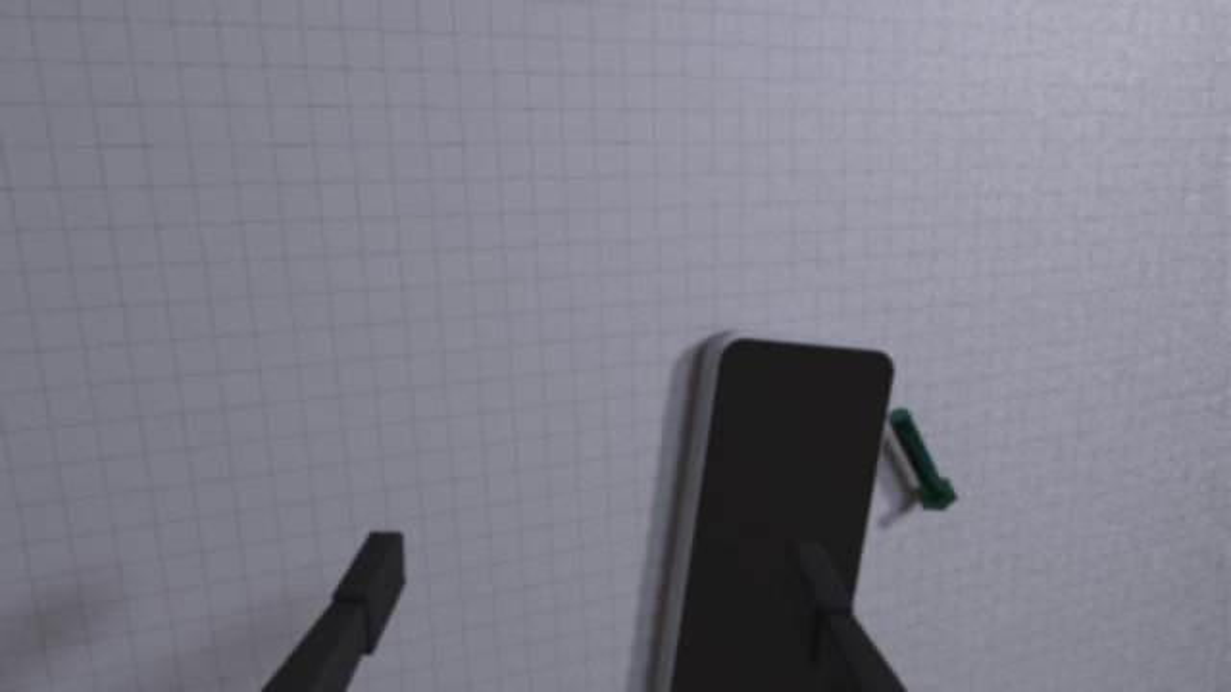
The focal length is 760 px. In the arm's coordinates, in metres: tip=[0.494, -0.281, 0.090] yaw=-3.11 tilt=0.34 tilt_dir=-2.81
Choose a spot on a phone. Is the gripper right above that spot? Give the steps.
Phone: at (764, 493)
Going straight down, the gripper lands at: (481, 408)
Error right in the picture ≈ 0.091 m
Error up in the picture ≈ -0.032 m
Picture right, in the arm's axes = (cos(yaw), sin(yaw)) = (cos(-3.11), sin(-3.11)) = (-1.000, -0.032)
Picture up, in the arm's axes = (-sin(yaw), cos(yaw)) = (0.032, -1.000)
Move = error right · picture right + error up · picture up = 0.091 · (-1.000, -0.032) + (-0.032) · (0.032, -1.000) = (-0.092, 0.029) m
Target = tip + move = (0.494, -0.281) + (-0.092, 0.029) = (0.402, -0.252) m
Distance to move = √((-0.092)² + 0.029²) = 0.096 m
Lined up (within 0.02 m)? 0.096 ≥ 0.02, so no
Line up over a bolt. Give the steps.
Bolt: at (920, 464)
Going straight down, the gripper lands at: (481, 408)
Error right in the picture ≈ 0.153 m
Error up in the picture ≈ -0.028 m
Picture right, in the arm's axes = (cos(yaw), sin(yaw)) = (cos(-3.11), sin(-3.11)) = (-1.000, -0.032)
Picture up, in the arm's axes = (-sin(yaw), cos(yaw)) = (0.032, -1.000)
Move = error right · picture right + error up · picture up = 0.153 · (-1.000, -0.032) + (-0.028) · (0.032, -1.000) = (-0.154, 0.023) m
Target = tip + move = (0.494, -0.281) + (-0.154, 0.023) = (0.340, -0.258) m
Distance to move = √((-0.154)² + 0.023²) = 0.156 m
Already lined up (within 0.02 m)? 0.156 ≥ 0.02, so no
